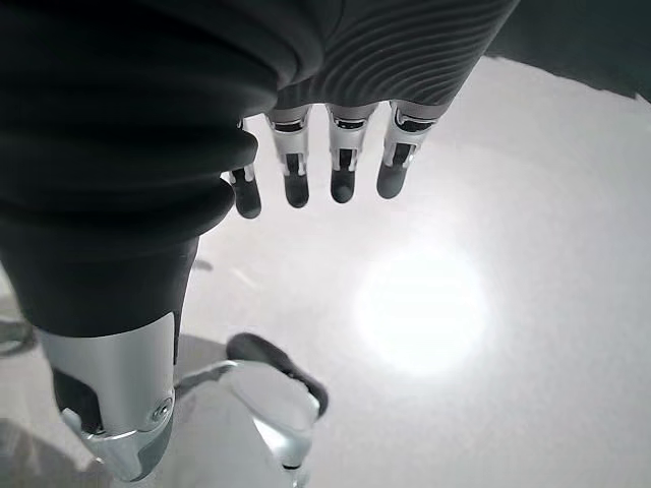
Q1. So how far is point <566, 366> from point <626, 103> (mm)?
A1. About 425 millimeters.

